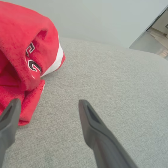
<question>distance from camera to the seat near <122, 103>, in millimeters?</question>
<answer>304 millimeters.</answer>
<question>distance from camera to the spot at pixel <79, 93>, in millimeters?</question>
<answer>251 millimeters.</answer>
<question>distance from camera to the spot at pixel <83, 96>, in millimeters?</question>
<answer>254 millimeters.</answer>
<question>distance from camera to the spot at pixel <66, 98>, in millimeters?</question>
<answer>228 millimeters.</answer>
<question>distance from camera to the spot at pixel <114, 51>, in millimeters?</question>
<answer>512 millimeters.</answer>
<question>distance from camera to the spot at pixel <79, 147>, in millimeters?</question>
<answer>184 millimeters.</answer>
